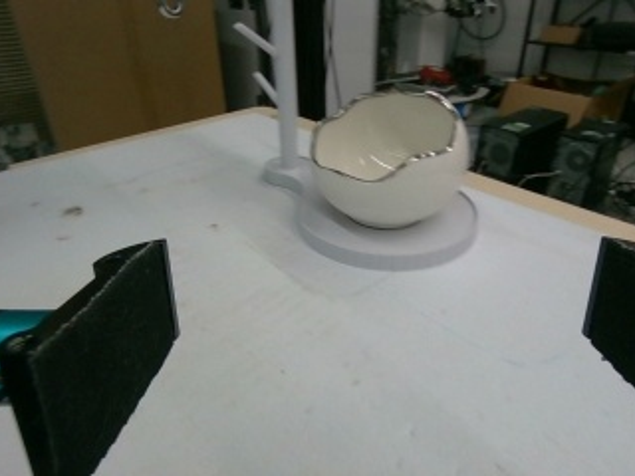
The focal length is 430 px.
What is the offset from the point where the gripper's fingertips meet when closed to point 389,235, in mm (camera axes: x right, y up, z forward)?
(49, 9, 252)

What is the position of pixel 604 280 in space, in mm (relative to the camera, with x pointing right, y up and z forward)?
(58, -9, 85)

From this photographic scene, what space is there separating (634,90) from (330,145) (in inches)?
105.54

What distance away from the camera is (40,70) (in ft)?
5.57

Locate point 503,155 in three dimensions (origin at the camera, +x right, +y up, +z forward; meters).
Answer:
(0.679, 0.301, 1.549)

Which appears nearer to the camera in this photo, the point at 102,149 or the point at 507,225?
the point at 507,225

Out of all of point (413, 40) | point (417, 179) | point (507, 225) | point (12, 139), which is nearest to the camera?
point (417, 179)

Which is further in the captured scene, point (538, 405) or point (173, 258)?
point (173, 258)

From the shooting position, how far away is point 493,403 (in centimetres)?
23.5

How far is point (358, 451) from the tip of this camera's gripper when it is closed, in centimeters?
14.4

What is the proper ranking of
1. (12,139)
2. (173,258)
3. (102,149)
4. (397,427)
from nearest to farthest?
1. (397,427)
2. (173,258)
3. (102,149)
4. (12,139)

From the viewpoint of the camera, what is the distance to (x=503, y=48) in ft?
10.41

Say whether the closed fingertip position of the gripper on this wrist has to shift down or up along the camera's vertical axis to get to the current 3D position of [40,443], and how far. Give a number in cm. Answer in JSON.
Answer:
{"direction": "down", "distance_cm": 1.9}

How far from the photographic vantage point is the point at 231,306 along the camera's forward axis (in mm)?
314

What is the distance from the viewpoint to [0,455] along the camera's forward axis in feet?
0.73

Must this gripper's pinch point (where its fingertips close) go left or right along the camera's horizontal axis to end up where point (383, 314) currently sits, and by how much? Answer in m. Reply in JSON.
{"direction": "right", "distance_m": 0.034}

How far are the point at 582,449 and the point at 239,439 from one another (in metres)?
0.17

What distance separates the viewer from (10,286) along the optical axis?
34.3 centimetres

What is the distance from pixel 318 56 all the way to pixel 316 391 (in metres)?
1.58

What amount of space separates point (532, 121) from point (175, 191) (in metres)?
1.57

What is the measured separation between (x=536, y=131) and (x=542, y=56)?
191.2 cm

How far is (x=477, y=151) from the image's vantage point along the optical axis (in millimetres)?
1630

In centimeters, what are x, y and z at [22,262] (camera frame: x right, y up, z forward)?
(-24.9, -2.1, 37.1)

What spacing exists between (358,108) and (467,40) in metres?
3.43

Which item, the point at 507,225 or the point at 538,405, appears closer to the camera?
the point at 538,405

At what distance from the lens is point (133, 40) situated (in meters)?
1.84

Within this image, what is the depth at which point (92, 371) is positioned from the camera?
63 mm
